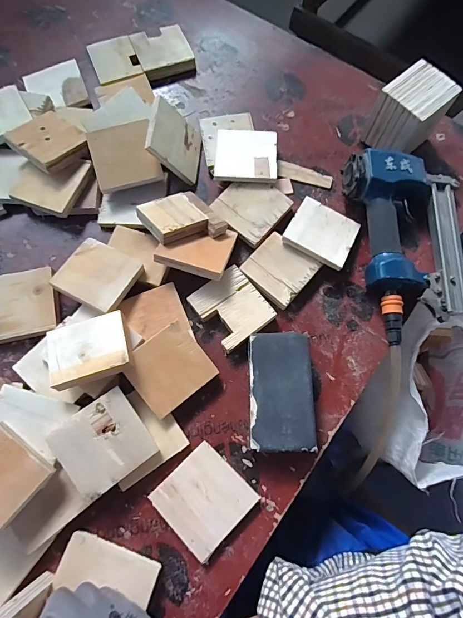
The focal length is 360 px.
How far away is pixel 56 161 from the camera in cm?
48.9

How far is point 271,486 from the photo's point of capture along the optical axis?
1.380 ft

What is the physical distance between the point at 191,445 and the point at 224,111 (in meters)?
0.513

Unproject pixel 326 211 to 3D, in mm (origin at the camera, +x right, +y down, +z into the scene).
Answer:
(138, -140, 517)

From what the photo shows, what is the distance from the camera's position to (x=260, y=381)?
424mm

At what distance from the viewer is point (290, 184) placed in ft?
1.778

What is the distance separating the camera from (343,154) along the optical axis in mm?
562

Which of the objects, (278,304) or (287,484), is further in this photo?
(278,304)

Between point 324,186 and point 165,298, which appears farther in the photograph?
point 324,186

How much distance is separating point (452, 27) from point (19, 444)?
1559mm

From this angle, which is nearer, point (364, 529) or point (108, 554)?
point (108, 554)

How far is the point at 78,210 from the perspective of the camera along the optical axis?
50.8cm

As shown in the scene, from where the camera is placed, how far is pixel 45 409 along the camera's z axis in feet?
1.305

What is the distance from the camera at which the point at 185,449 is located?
42.6 centimetres

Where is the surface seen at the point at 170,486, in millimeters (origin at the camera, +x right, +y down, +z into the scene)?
(-69, 201, 406)

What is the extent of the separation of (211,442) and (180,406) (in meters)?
0.058

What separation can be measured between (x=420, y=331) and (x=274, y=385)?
254 mm

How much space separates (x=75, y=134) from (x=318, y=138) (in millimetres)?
366

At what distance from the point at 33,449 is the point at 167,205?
1.105 feet

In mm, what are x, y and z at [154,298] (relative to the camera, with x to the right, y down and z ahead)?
(-101, -14, 473)

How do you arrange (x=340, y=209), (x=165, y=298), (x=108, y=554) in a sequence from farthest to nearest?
1. (x=340, y=209)
2. (x=165, y=298)
3. (x=108, y=554)

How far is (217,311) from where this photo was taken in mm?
467

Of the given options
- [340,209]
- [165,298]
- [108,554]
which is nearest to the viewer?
[108,554]
